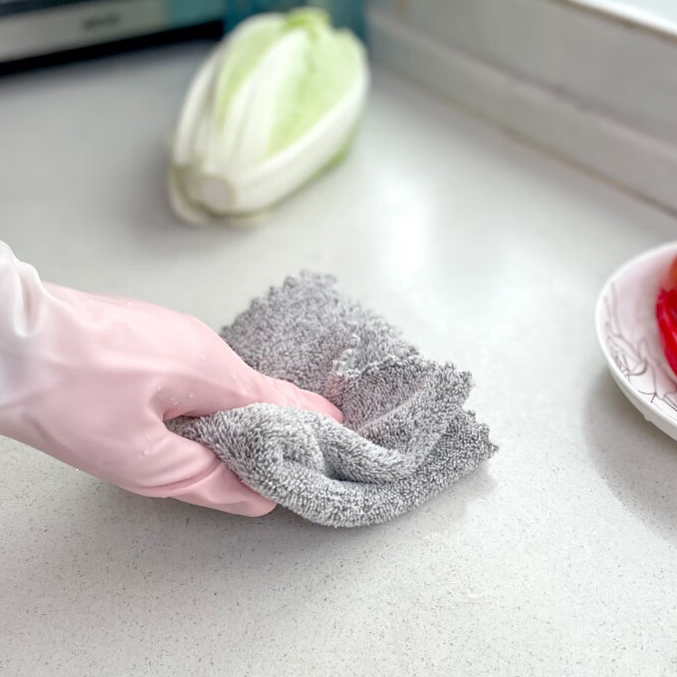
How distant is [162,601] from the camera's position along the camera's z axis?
489 mm

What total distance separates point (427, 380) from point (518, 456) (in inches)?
3.9

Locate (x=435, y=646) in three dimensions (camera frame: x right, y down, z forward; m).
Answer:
(0.06, 0.18, 0.46)

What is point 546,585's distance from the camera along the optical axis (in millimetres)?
490

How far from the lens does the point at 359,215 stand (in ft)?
2.81

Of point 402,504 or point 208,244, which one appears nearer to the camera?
point 402,504

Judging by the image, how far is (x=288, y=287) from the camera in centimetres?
63

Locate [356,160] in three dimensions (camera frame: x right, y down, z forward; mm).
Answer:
(21, -210, 948)

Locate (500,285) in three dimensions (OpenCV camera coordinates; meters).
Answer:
(0.15, -0.05, 0.74)

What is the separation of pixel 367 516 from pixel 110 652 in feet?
0.55

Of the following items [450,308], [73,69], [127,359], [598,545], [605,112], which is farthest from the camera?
[73,69]

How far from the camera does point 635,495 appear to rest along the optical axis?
0.54 meters

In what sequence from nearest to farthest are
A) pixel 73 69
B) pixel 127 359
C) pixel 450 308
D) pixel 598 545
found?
pixel 127 359 < pixel 598 545 < pixel 450 308 < pixel 73 69

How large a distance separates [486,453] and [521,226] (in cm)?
35

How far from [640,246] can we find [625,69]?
0.19 meters

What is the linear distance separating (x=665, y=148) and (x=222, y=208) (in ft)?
1.49

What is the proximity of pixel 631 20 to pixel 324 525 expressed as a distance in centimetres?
58

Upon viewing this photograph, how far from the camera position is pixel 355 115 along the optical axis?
0.90 m

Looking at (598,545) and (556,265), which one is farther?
(556,265)

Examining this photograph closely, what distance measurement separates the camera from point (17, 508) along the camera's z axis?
0.55m

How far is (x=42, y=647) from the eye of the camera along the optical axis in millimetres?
468

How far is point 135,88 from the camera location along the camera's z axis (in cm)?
112

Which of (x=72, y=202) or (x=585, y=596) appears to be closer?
(x=585, y=596)
